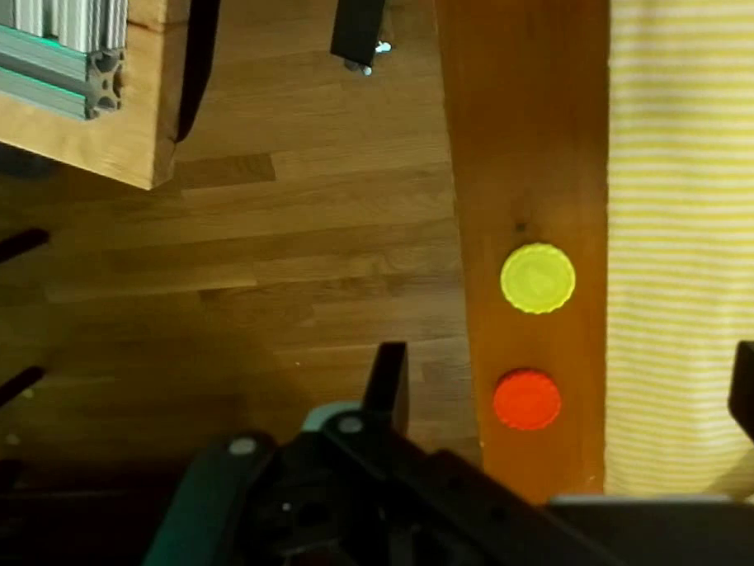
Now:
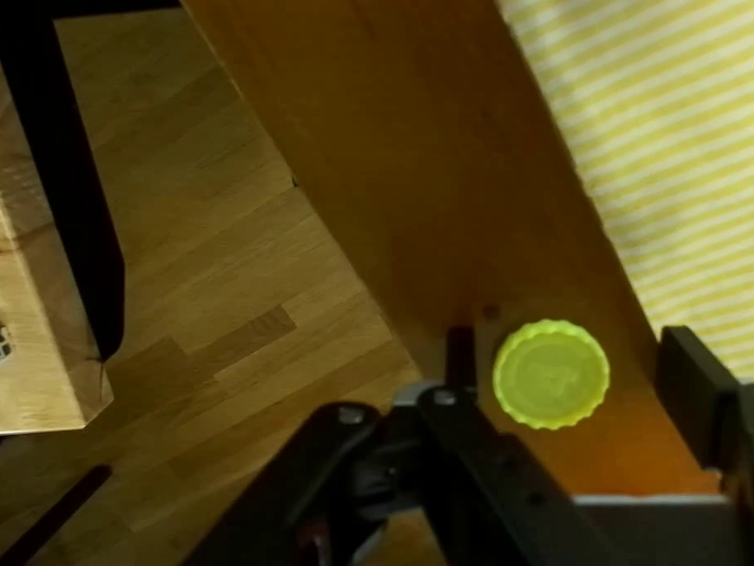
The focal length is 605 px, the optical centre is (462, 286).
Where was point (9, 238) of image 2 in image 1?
[159, 21]
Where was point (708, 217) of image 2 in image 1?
[667, 227]
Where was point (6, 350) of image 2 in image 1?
[118, 105]
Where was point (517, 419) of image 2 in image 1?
[506, 296]
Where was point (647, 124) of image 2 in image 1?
[657, 146]
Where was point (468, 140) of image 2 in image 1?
[556, 118]
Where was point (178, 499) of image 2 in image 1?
[103, 289]
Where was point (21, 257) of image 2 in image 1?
[161, 39]
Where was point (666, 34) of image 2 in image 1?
[697, 92]
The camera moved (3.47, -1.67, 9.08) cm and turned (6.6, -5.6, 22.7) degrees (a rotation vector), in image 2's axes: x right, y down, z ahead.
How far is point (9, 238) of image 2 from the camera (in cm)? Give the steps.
Same point in image 1: (159, 21)
Lens distortion: small
Without the rotation = (159, 21) rotated by (-6.6, 5.6, -22.7) degrees = (178, 223)
Parallax in x = 178 - 9 = 169 px
Pixels from centre = 178 - 462 = -284 px
Depth = (focal length * move right - pixels from centre * move ahead) / parallax = (605 * 3.47 - (-284) * 9.08) / 169 = (2099.35 - (-2578.72)) / 169 = 4678.07 / 169 = 27.7 cm
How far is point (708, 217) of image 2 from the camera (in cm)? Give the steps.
Same point in image 1: (667, 227)
Lens distortion: small
Without the rotation = (667, 227) rotated by (-6.6, 5.6, -22.7) degrees = (704, 206)
Parallax in y = 206 - 217 = -11 px
Pixels from centre = 206 - 286 = -80 px
Depth = (focal length * move down - pixels from centre * move ahead) / parallax = (605 * (-1.67) - (-80) * 9.08) / (-11) = (-1010.35 - (-726.4)) / (-11) = -283.95 / (-11) = 25.8 cm
